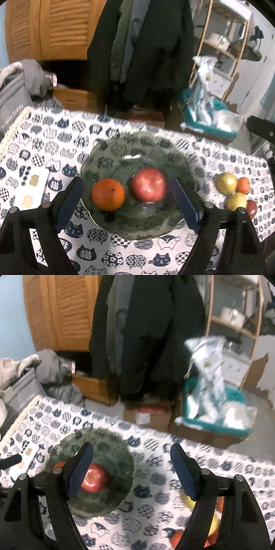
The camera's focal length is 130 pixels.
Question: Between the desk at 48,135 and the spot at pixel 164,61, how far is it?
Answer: 55.9 cm

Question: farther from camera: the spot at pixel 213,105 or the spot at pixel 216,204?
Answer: the spot at pixel 213,105

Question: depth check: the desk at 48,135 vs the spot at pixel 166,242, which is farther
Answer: the desk at 48,135

